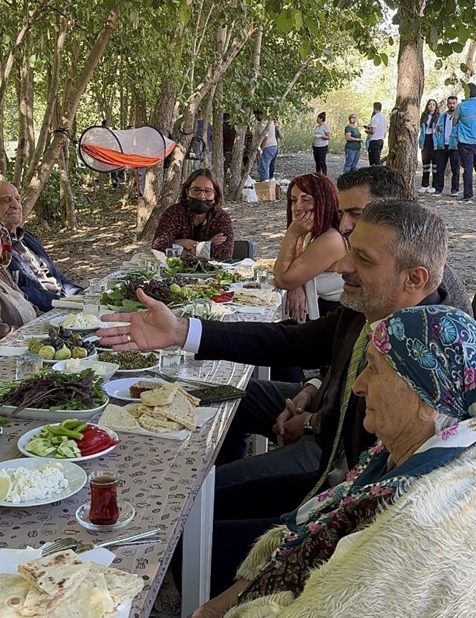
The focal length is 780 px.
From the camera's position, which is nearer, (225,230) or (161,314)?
(161,314)

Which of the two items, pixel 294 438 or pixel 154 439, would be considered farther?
pixel 294 438

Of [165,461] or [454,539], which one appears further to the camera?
[165,461]

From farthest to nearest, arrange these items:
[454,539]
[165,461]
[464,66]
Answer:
[464,66] > [165,461] > [454,539]

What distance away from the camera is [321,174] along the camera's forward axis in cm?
540

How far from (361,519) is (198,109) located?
12.9 m

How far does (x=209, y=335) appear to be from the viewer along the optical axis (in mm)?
3221

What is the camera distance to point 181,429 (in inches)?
103

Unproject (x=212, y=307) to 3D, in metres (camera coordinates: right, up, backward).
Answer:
(-0.15, 0.01, -4.46)

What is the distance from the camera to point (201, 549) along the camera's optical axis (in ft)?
8.38

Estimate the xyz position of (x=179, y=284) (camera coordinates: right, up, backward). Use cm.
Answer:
(-41, 17, -540)

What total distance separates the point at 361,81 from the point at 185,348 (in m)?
38.6

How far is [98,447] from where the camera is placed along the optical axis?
7.68 ft

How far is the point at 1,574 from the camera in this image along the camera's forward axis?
158 centimetres

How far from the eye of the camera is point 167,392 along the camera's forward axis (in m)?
2.74

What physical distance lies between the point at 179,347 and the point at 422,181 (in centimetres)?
1587

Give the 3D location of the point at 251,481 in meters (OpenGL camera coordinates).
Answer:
(0.05, -0.67, -3.01)

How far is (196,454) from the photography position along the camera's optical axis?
245cm

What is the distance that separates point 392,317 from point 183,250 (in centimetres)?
502

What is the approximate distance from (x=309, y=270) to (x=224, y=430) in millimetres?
2379

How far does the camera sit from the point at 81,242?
13093mm

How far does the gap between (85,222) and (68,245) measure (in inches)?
114

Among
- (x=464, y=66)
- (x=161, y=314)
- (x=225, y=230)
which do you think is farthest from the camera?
(x=225, y=230)
